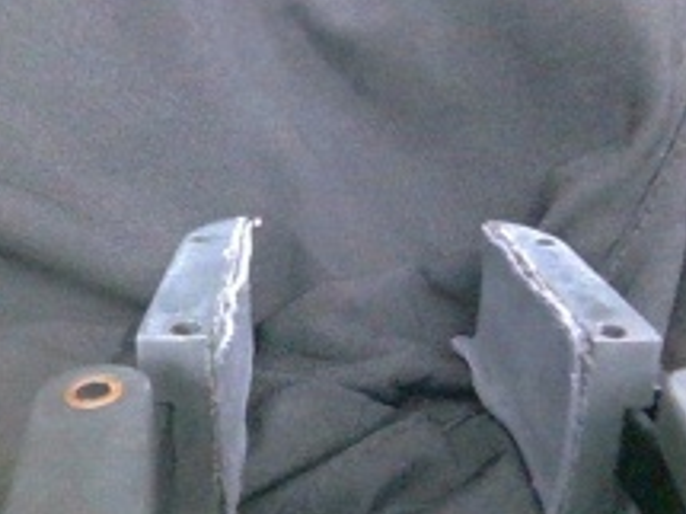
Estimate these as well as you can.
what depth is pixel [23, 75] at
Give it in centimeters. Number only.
14.7
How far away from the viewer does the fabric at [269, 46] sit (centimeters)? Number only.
16.7
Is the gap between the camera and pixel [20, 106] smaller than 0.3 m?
yes
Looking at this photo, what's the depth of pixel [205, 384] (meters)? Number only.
0.075
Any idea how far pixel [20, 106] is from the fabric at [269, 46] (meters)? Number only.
0.059
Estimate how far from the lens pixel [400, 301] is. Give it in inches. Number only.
5.9
